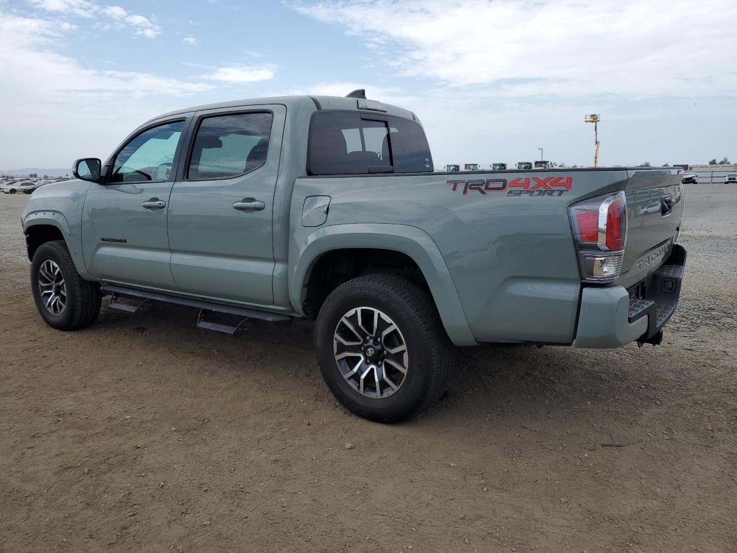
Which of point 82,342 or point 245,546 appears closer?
point 245,546

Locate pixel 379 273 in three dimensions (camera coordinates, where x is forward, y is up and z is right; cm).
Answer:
(353, 2, 7)

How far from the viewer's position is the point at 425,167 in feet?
16.8

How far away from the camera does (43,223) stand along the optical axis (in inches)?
214

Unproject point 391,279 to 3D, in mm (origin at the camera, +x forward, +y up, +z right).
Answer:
(3420, -16, 140)

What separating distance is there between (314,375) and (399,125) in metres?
2.17

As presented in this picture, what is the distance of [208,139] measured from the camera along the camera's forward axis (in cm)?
432

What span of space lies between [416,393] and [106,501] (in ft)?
5.46

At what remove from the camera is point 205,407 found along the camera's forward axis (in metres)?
3.78

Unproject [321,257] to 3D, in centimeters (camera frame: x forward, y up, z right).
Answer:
(370, 13, -30)

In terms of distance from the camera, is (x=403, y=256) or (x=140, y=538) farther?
(x=403, y=256)

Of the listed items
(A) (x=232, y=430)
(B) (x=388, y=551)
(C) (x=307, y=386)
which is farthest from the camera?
(C) (x=307, y=386)

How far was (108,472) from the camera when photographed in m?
2.96

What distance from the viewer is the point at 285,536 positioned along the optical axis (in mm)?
2463

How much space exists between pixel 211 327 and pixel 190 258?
564mm

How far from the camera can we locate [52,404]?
3816 mm

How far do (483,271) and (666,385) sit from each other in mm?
2007

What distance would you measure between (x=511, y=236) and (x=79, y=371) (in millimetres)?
3474

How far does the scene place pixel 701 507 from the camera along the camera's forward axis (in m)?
2.65

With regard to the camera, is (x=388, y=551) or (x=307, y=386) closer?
(x=388, y=551)

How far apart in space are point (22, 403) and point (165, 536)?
200 cm

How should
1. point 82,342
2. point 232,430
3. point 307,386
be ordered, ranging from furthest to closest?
point 82,342 → point 307,386 → point 232,430

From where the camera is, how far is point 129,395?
397 centimetres
